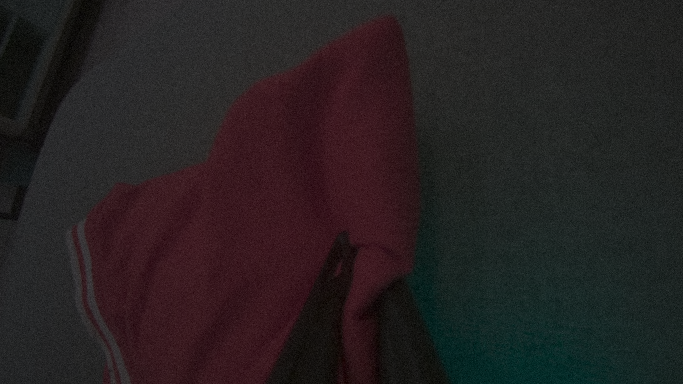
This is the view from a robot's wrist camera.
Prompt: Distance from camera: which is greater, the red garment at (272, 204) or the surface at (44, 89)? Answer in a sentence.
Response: Between the red garment at (272, 204) and the surface at (44, 89), the one lying at greater depth is the surface at (44, 89).

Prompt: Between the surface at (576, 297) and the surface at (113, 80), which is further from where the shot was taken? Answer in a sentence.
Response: Between the surface at (113, 80) and the surface at (576, 297), the more distant from the lens is the surface at (113, 80).

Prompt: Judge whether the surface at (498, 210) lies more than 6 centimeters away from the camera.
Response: Yes.

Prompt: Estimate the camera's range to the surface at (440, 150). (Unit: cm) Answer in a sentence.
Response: Seen from the camera, the surface at (440, 150) lies at a depth of 10.8 centimeters.

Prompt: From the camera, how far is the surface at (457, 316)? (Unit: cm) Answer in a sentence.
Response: The range from the camera to the surface at (457, 316) is 9.1 centimeters.

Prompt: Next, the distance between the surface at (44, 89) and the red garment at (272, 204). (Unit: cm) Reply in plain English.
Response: Straight-line distance, the surface at (44, 89) to the red garment at (272, 204): 218.9 centimeters.

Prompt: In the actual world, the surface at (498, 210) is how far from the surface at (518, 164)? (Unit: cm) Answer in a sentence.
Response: distance from the surface at (498, 210) to the surface at (518, 164) is roughly 1.6 centimeters

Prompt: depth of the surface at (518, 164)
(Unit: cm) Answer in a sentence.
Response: Measured from the camera, the surface at (518, 164) is 9.4 centimeters away.

